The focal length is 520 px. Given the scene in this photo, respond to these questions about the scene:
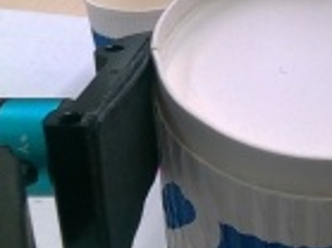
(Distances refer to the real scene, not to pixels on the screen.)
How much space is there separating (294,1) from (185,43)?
0.94 inches

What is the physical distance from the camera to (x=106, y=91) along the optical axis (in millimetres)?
82

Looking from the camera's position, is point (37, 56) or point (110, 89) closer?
point (110, 89)

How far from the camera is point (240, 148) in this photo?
0.073 meters

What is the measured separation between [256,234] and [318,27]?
0.129ft

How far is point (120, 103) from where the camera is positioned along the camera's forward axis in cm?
8.2

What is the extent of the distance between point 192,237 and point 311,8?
4.7 centimetres

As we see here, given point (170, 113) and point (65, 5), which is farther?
point (65, 5)

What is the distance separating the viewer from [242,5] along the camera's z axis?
98mm

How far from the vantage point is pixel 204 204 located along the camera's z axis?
0.083 m

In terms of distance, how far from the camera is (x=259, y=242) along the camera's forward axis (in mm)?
79

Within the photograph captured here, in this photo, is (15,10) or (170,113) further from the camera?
(15,10)

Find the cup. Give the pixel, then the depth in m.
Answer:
[321,137], 0.075 m

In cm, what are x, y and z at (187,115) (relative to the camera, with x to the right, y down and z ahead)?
(0.3, -0.1, 7.8)

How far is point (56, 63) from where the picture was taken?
479 mm

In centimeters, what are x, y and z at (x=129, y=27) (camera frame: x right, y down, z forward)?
(-2.3, -6.4, 34.9)

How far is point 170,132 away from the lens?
3.36 inches
